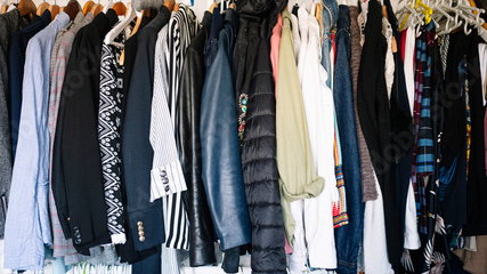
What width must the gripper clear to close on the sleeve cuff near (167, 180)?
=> 4.0 inches
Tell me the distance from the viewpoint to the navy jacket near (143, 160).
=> 37.3 inches
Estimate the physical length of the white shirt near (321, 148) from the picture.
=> 25.9 inches
